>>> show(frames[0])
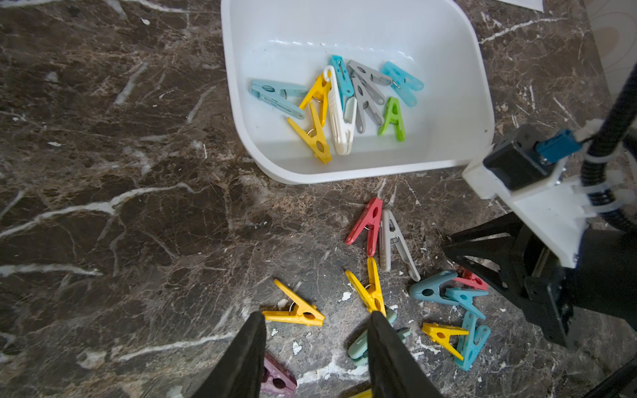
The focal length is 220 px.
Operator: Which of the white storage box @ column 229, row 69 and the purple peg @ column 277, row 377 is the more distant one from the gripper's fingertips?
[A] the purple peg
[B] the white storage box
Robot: B
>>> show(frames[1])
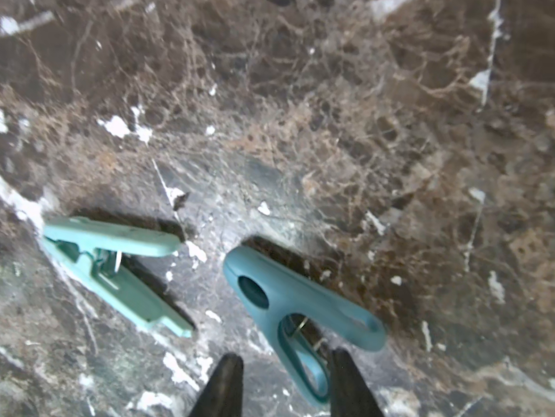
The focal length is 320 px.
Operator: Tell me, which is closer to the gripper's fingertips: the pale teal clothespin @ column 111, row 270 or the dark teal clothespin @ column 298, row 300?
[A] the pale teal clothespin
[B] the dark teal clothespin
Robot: B
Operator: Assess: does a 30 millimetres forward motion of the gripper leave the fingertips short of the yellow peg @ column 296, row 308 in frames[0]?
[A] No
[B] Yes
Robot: B
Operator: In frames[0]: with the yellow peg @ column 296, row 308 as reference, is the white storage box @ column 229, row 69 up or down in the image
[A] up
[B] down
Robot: A
